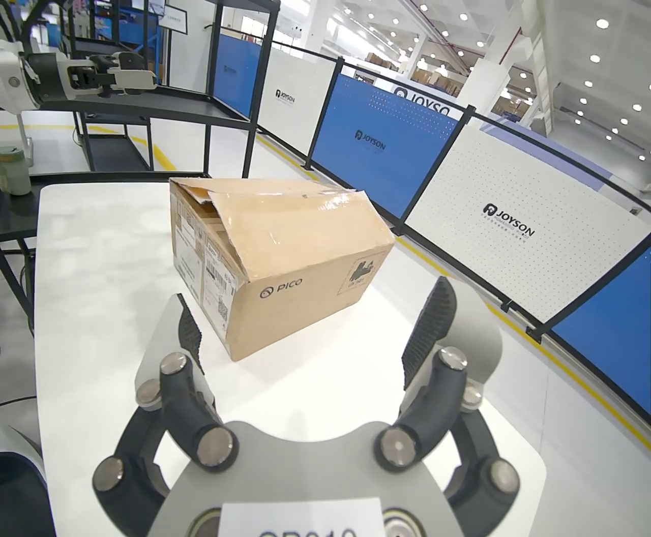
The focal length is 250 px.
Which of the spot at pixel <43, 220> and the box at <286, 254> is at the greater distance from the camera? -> the spot at pixel <43, 220>
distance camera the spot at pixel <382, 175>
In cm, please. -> 255.6 centimetres
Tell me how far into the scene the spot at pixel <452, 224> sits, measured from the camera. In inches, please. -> 86.2 inches
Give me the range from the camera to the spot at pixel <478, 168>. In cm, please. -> 193.8 centimetres
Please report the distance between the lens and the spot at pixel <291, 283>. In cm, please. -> 31.7 centimetres
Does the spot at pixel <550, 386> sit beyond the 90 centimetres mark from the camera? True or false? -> true
